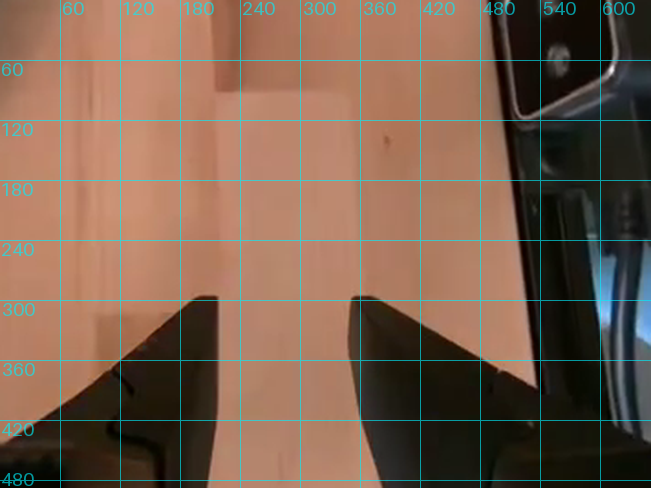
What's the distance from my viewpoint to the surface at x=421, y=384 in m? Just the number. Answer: 0.08
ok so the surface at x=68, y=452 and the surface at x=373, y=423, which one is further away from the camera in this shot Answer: surface at x=373, y=423
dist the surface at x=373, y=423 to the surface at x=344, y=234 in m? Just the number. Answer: 0.09
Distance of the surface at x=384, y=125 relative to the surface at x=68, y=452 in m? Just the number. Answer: 0.17
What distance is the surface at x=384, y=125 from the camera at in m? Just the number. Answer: 0.19
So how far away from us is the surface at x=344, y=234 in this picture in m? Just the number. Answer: 0.18
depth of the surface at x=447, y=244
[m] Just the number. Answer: 0.19
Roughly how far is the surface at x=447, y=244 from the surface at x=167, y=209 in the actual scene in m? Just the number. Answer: 0.09
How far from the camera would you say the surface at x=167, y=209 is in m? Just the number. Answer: 0.18
